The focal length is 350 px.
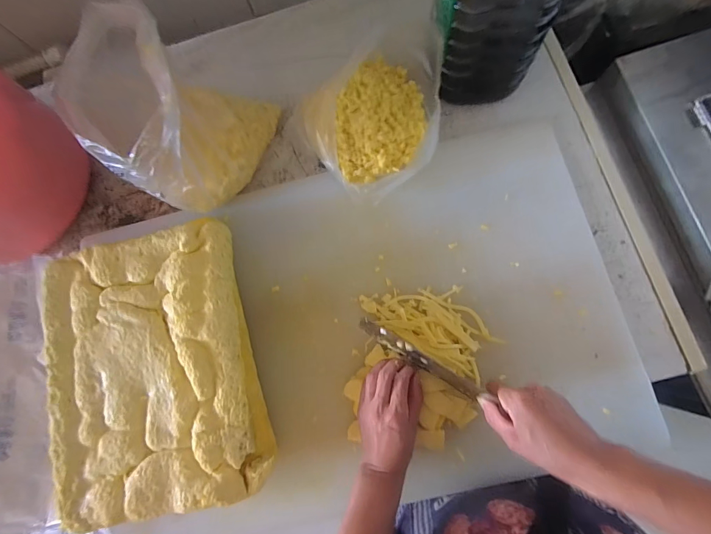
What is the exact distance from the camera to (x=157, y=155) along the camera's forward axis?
33.6 centimetres

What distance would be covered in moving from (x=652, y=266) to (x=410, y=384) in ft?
1.27

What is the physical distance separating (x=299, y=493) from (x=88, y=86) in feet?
5.97

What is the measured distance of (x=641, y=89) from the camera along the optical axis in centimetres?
54.5

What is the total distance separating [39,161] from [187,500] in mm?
543

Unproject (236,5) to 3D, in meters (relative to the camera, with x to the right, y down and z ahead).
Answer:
(-0.295, -0.644, 0.832)

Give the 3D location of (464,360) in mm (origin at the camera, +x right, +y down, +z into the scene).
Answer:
(145, 125, 471)

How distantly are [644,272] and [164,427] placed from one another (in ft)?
2.20

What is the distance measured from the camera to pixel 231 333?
42.7 cm

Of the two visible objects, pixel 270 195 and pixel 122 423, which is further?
pixel 270 195

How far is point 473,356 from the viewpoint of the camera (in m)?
0.47

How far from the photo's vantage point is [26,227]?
57.2cm

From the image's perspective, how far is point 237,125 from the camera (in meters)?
0.52

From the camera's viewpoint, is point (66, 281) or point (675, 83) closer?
point (66, 281)

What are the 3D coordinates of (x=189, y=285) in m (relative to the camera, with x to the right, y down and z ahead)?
(-0.209, 0.023, 0.430)

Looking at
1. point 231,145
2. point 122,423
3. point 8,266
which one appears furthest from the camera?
point 8,266

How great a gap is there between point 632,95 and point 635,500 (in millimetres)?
559

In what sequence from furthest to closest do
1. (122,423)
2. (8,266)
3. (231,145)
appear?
(8,266), (231,145), (122,423)

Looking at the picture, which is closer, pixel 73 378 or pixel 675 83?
pixel 73 378

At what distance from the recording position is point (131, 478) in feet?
1.34

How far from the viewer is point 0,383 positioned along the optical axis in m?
0.56

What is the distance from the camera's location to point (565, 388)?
1.562 ft

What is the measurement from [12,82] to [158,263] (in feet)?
1.16
